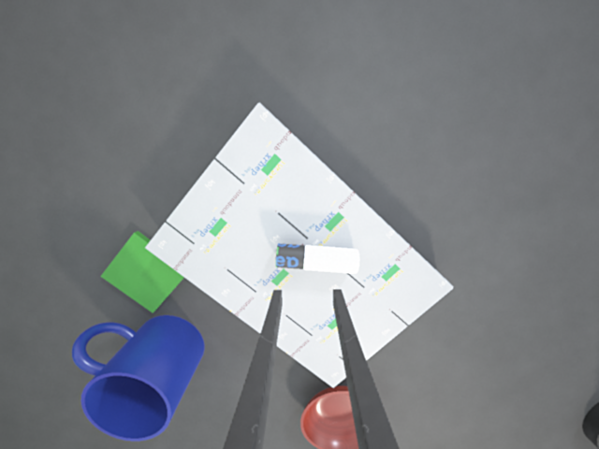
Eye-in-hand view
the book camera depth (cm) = 21.7
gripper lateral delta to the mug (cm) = left 14.2
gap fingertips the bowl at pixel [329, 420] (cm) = 27.4
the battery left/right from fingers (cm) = right 0.9
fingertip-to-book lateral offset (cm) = left 0.8
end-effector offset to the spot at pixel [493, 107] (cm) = right 16.6, up 11.7, forward 12.1
